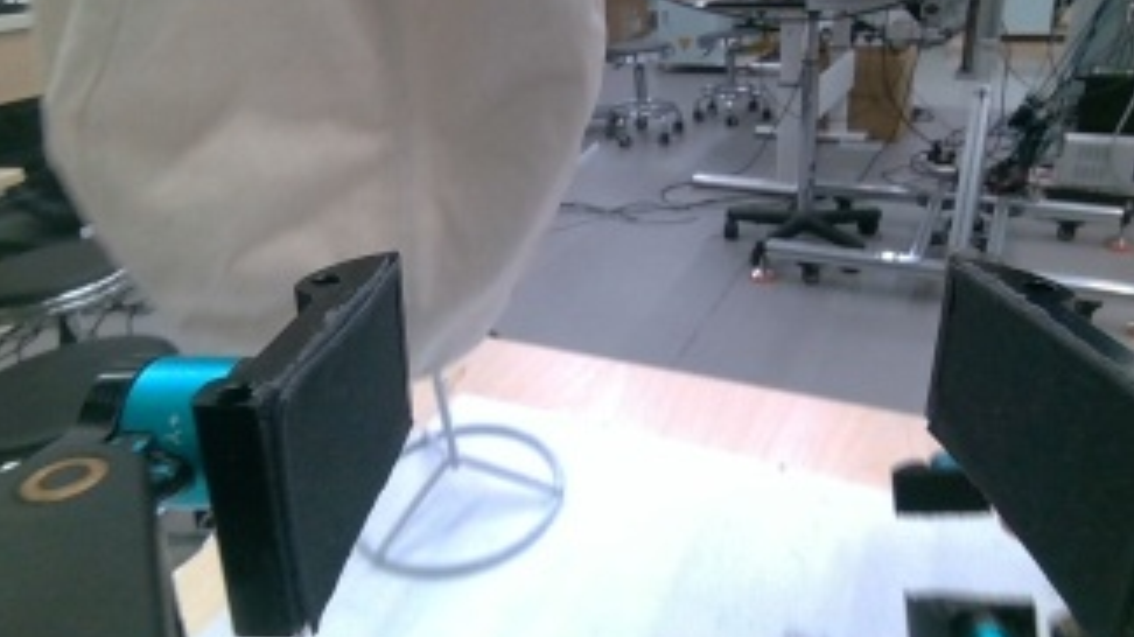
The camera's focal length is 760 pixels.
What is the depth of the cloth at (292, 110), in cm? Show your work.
Real size ≈ 17.5 cm
Endpoints: (47, 110), (589, 110)
Size in pixels = 589 - 47 = 542 px
Distance = focal length · real size / size in pixels = 760 · 17.5 / 542 = 24.5 cm
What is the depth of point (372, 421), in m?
0.089
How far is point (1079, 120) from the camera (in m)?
2.570
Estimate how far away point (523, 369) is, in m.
0.664
